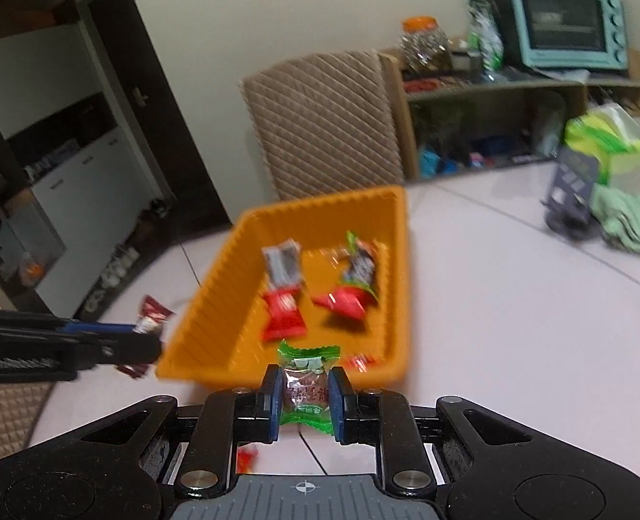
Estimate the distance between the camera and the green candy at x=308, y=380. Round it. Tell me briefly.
Estimated at 5 inches.
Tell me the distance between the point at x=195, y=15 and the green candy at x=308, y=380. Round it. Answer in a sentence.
They're about 54 inches apart.
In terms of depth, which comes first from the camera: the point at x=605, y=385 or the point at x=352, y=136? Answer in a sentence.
The point at x=605, y=385 is closest.
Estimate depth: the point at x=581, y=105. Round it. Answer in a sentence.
The camera is 32 inches from the point at x=581, y=105.
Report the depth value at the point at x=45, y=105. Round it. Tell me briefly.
70 inches.
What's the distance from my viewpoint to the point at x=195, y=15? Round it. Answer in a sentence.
The camera is 41 inches from the point at x=195, y=15.
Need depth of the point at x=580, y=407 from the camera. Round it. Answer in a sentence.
It's 8 inches away.
